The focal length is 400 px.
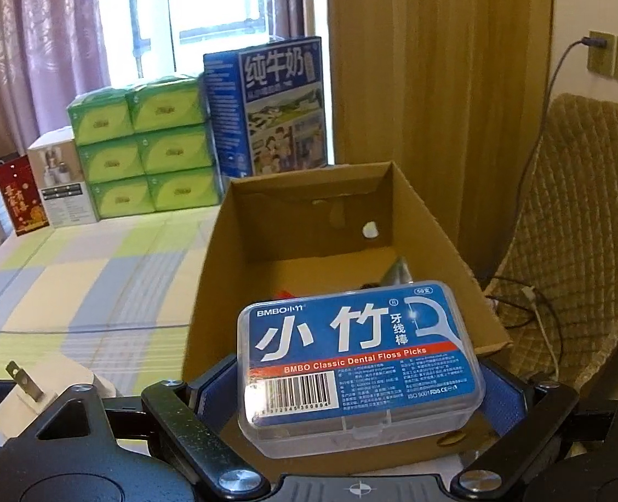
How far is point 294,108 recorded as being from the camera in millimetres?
733

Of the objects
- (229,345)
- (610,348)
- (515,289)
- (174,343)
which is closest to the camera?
(229,345)

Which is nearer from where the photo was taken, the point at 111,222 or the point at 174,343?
the point at 174,343

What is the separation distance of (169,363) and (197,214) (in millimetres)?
360

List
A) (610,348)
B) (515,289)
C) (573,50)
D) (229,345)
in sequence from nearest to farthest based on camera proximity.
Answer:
(229,345) < (610,348) < (573,50) < (515,289)

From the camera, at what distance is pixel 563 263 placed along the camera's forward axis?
69.6cm

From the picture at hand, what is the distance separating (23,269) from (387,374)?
2.537ft

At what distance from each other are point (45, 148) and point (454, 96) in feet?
2.76

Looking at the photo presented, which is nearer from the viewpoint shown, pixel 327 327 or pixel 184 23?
pixel 327 327

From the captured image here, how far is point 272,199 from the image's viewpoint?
20.58 inches

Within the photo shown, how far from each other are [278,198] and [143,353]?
254 mm

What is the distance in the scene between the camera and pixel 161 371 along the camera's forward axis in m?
0.42

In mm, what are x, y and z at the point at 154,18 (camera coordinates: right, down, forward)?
(-706, -1009, 1506)

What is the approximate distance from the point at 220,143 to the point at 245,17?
1.20m

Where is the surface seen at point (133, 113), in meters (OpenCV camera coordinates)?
(-0.309, -0.237, 0.643)

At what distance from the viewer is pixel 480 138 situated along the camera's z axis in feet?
2.77

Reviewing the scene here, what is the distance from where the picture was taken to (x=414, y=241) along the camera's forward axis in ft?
1.47

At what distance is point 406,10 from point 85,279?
29.69 inches

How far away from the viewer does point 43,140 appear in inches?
27.23

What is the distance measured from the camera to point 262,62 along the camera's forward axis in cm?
63.6

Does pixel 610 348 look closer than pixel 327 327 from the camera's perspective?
No

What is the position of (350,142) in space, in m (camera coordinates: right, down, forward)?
(0.085, -0.228, 0.837)

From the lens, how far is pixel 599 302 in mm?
578
